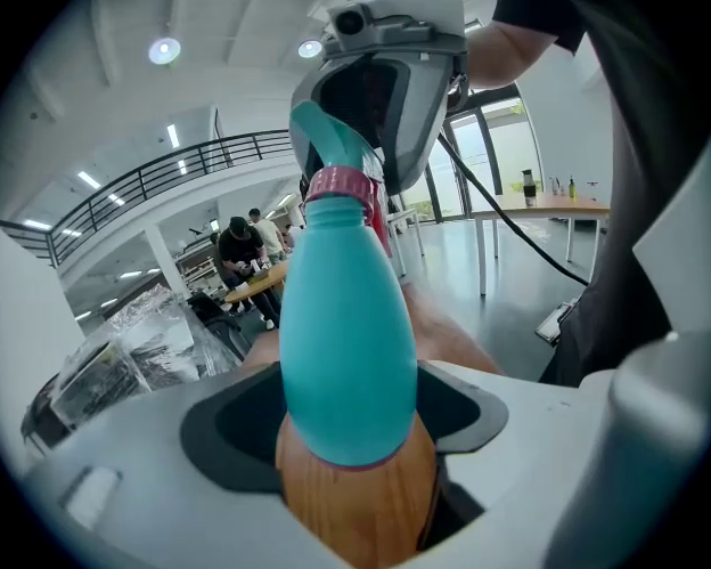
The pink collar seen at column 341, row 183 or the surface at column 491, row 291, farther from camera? the surface at column 491, row 291
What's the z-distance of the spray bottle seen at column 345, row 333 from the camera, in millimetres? ~79 mm
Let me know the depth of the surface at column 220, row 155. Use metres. ~2.405 m
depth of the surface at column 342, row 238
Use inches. ~3.4 in
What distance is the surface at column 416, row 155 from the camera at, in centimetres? ~6.4 cm
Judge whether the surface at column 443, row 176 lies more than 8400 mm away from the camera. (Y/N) N
